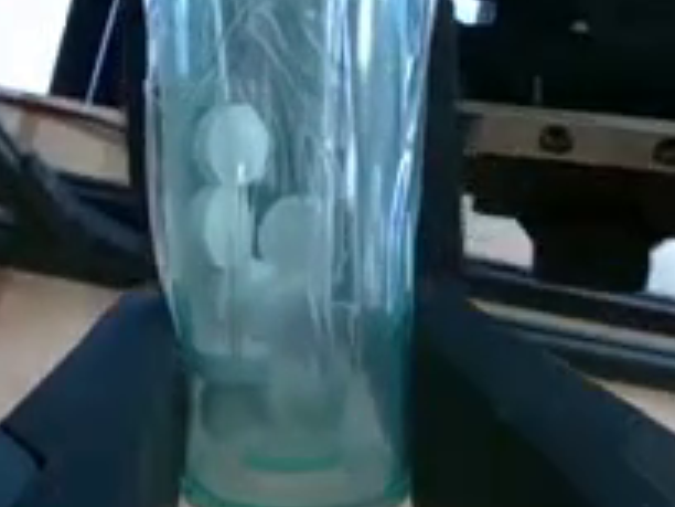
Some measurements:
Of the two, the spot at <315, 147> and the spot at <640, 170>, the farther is the spot at <640, 170>.
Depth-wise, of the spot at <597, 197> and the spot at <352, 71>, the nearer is the spot at <352, 71>.
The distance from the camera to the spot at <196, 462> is 102 mm.
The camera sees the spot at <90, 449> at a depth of 71 mm.
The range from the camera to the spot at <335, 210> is 99 mm.
